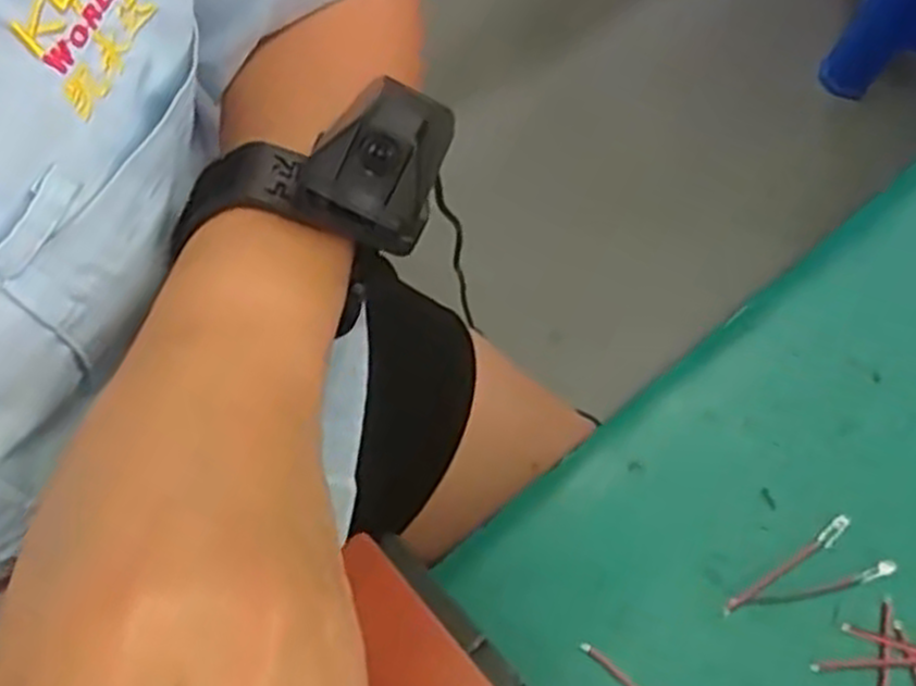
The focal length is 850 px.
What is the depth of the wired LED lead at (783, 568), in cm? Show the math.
Opposite edges: (725, 614), (849, 519)
Real size ≈ 4.7 cm
Size in the image = √((849 − 725)² + (614 − 519)²) = 156 px
Depth = focal length × real size / size in the image = 850 × 4.7 / 156 = 25.6 cm
